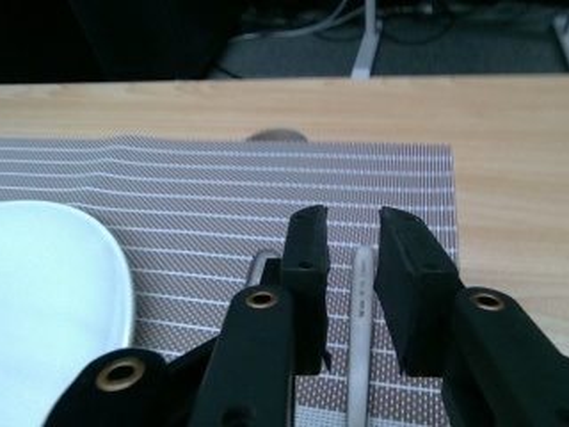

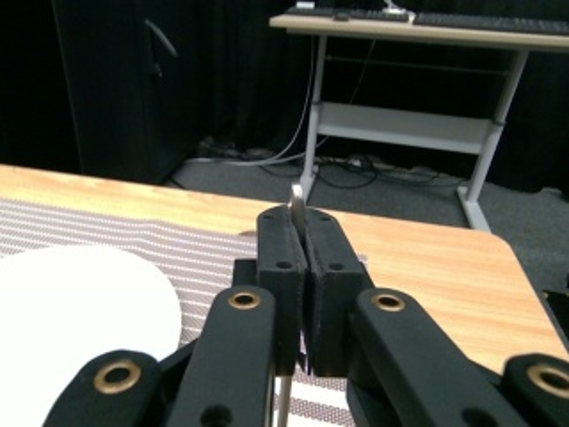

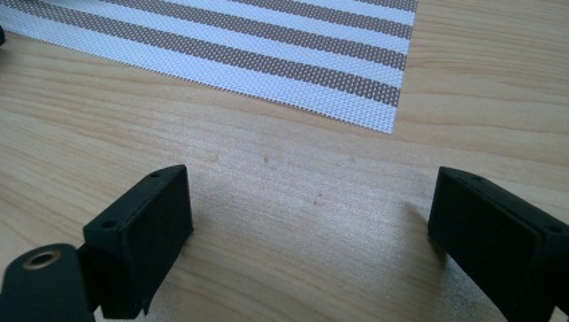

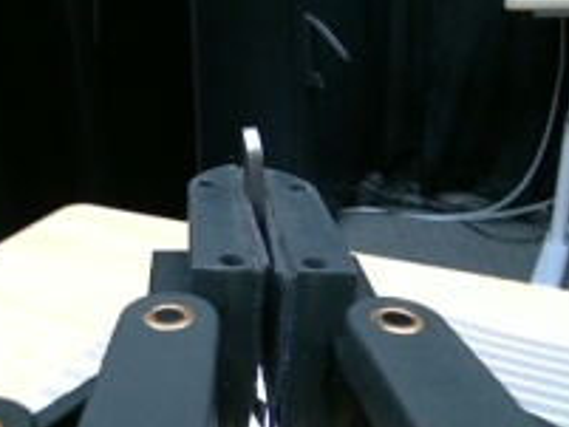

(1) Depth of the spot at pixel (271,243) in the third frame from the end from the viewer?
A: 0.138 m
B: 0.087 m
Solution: B
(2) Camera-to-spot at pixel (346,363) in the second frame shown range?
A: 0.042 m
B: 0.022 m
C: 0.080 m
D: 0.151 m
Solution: C
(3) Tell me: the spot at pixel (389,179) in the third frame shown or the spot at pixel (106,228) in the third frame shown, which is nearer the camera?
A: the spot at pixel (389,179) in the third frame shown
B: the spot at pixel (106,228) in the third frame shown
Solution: B
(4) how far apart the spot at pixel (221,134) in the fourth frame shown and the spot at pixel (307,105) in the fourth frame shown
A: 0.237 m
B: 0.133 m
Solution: A
